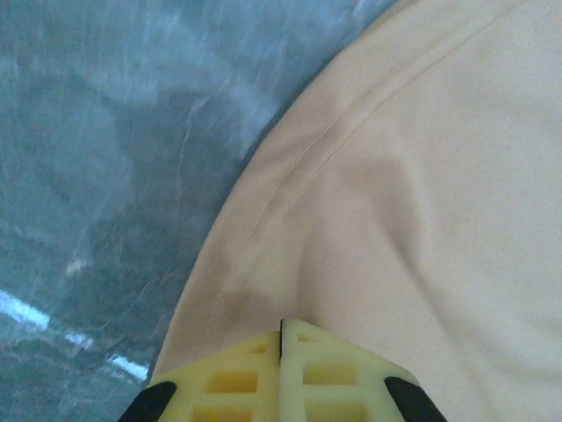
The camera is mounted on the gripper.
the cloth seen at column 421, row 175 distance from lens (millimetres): 107
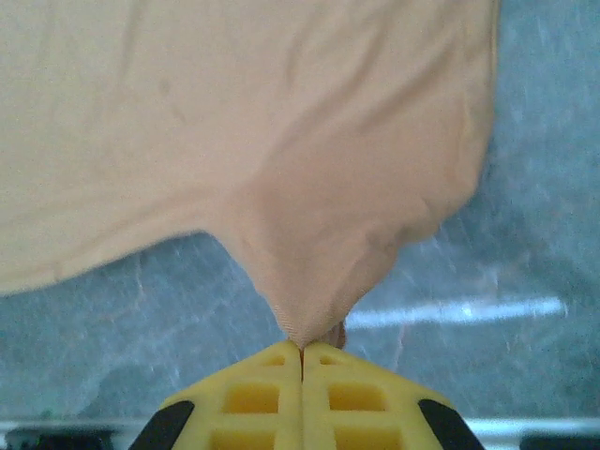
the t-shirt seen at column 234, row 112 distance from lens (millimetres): 267
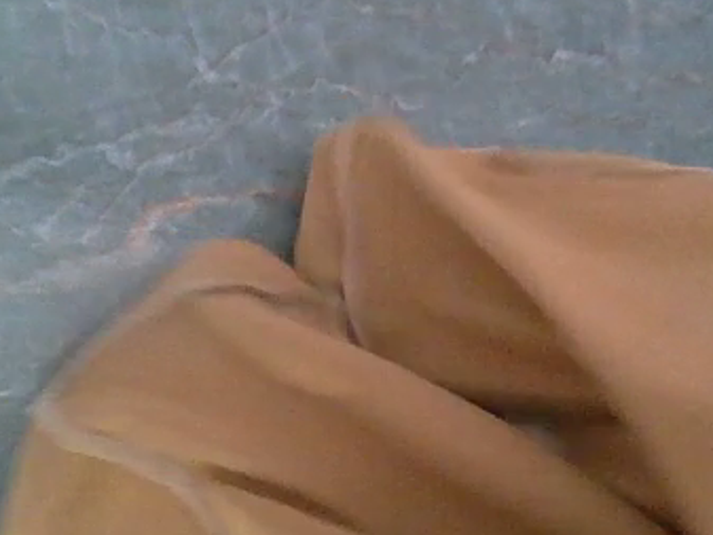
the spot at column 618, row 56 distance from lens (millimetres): 420
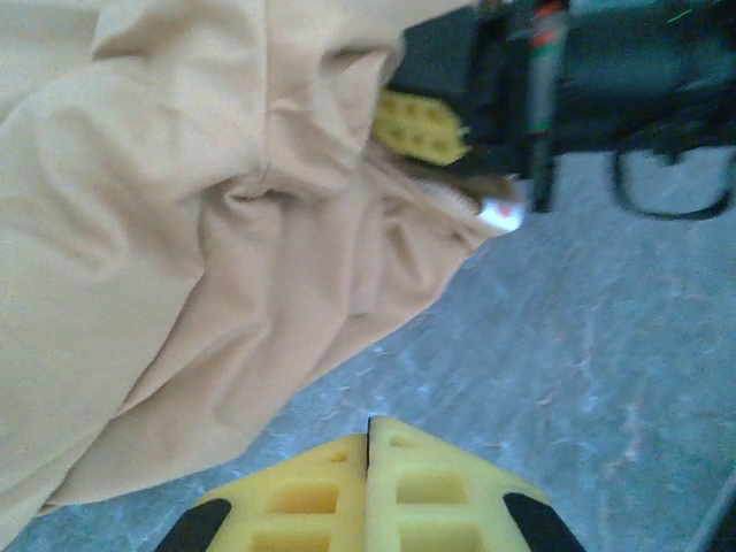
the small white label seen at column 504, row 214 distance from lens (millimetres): 234
